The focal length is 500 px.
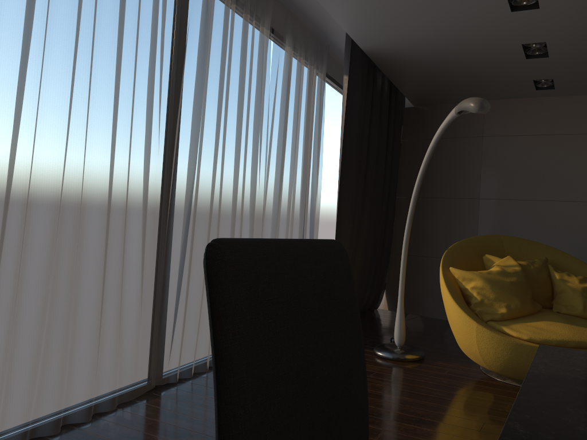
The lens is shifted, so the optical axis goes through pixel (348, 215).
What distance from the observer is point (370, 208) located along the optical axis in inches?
201

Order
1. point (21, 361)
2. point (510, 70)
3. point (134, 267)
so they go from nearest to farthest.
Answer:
point (21, 361), point (134, 267), point (510, 70)

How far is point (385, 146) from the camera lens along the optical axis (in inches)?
214

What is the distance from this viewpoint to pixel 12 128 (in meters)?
1.90

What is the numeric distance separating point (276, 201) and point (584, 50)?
2.71 metres

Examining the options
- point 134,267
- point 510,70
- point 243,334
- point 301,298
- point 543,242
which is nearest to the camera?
point 243,334

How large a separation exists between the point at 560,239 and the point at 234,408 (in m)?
5.21

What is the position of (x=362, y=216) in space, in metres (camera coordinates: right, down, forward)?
(0.13, 0.01, 5.09)

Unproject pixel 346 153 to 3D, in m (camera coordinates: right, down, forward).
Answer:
(-0.02, -0.55, 4.51)

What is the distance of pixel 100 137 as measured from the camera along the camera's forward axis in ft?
7.74

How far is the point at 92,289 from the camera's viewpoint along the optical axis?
2345 mm

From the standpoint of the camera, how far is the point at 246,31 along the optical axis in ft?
11.2

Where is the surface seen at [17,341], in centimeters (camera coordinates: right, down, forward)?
(-135, 51, 205)

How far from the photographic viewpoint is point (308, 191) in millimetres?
4570

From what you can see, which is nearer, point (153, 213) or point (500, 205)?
point (153, 213)

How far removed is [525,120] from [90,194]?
4470 millimetres

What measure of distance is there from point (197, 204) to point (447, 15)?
2128 mm

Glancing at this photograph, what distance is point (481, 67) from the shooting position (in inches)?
179

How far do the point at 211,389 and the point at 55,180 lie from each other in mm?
1477

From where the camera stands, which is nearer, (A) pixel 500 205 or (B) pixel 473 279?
(B) pixel 473 279

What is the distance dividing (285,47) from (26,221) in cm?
253

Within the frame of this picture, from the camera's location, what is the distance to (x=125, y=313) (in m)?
2.59
